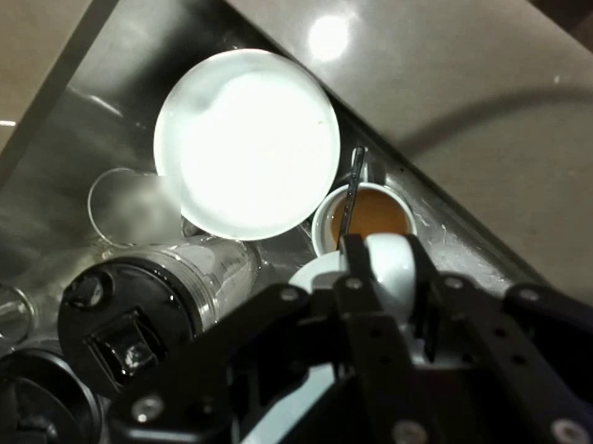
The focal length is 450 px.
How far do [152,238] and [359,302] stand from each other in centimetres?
38.9

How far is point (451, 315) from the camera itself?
0.110 meters

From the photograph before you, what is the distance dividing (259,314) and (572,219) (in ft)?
0.623

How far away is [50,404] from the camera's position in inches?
12.16

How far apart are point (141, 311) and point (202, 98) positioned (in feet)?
0.659

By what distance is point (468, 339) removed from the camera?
100mm

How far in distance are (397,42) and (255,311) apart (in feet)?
0.602

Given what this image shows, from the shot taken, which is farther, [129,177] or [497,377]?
[129,177]

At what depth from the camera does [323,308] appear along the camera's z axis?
0.125 metres

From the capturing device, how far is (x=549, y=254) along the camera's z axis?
0.234 m

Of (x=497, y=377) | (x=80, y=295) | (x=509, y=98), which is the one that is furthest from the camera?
(x=80, y=295)

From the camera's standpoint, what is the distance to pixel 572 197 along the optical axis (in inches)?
8.94

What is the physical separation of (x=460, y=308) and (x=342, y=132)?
297 millimetres

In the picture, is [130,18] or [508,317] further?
[130,18]

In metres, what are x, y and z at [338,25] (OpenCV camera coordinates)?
(0.023, -0.107, 0.246)

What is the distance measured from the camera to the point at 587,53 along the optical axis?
0.715ft

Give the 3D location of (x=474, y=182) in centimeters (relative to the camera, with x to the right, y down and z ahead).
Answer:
(9.4, -2.1, 23.9)

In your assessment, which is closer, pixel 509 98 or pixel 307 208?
pixel 509 98

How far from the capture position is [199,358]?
3.82 inches

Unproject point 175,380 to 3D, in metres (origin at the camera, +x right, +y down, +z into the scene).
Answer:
(-0.024, 0.032, 0.091)

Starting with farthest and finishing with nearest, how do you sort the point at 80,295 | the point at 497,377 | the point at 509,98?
the point at 80,295 > the point at 509,98 > the point at 497,377

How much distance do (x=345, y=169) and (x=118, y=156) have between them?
229mm

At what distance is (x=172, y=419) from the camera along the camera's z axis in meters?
0.081
